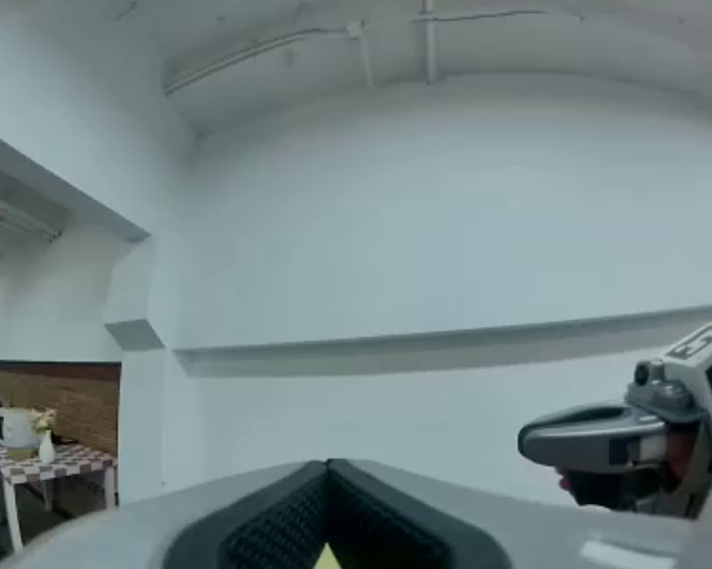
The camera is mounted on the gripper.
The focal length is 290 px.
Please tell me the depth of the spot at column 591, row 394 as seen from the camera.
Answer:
about 105.1 centimeters
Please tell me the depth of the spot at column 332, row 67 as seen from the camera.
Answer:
about 161.8 centimeters
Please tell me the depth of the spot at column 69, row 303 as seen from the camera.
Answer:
about 180.3 centimeters
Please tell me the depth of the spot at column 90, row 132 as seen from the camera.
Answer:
about 106.0 centimeters
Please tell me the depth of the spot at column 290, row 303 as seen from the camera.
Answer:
about 130.6 centimeters
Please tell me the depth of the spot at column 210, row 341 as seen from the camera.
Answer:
about 132.4 centimeters
